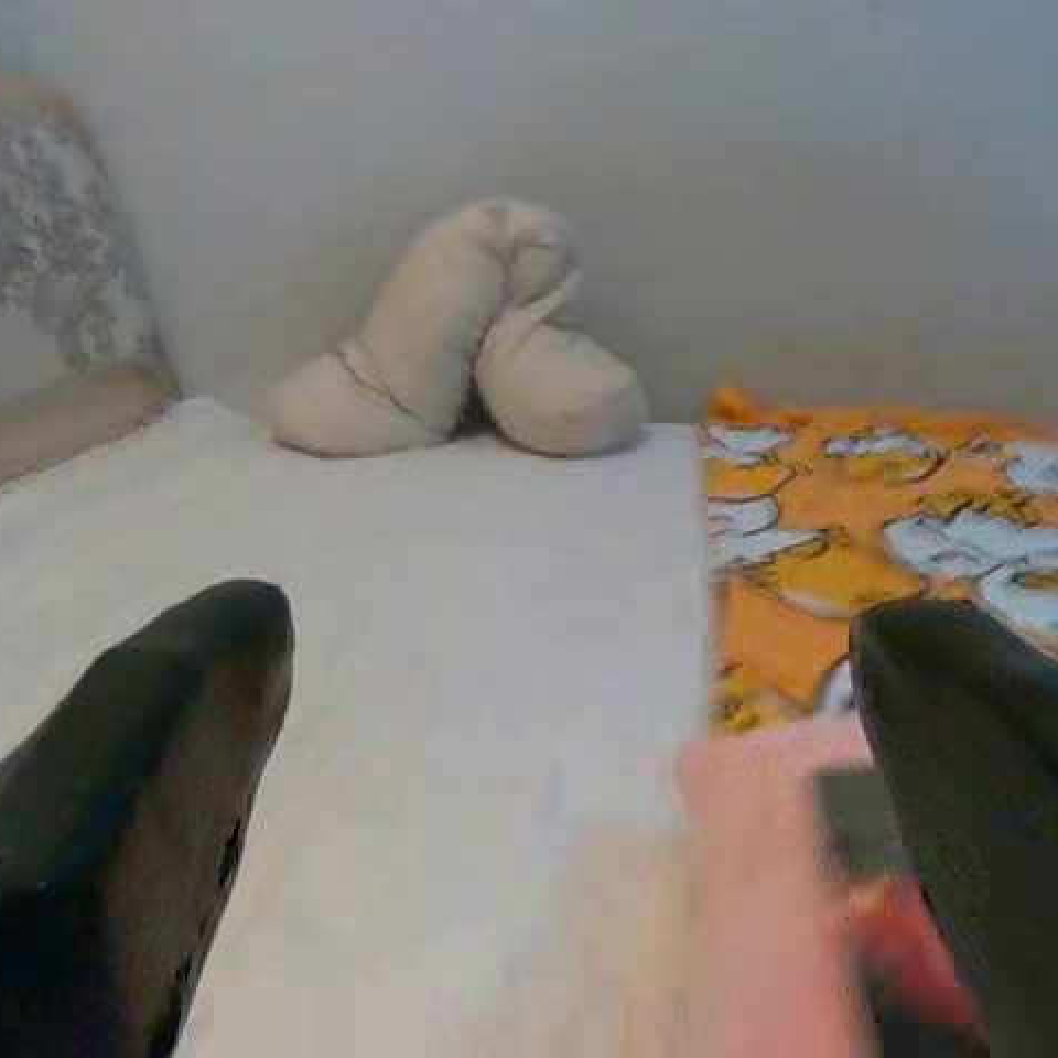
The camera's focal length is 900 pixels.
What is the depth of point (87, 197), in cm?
118.0
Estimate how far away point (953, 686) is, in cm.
8.1
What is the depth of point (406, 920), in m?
0.401
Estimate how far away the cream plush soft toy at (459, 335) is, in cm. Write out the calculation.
Real span ~ 24.4 cm
Endpoints: (459, 210), (459, 417)
Span in pixels = 417 - 210 = 207 px
Depth = focal length * real span / span in pixels = 900 * 24.4 / 207 = 106.1 cm
